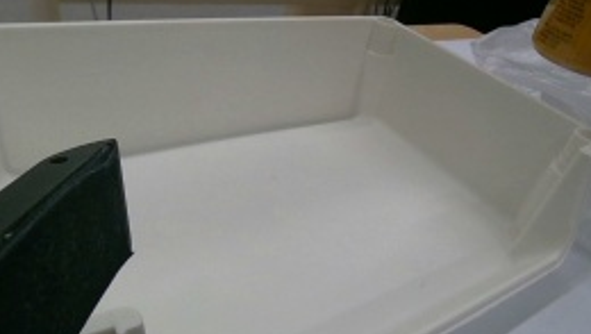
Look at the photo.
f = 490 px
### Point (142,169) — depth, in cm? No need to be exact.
30 centimetres.

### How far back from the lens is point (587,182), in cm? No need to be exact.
25 centimetres.

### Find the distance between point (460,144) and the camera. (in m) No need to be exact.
0.33 metres.

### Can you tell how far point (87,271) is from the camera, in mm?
80 millimetres.

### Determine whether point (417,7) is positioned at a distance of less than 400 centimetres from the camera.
Yep.

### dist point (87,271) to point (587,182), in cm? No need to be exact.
25 centimetres.

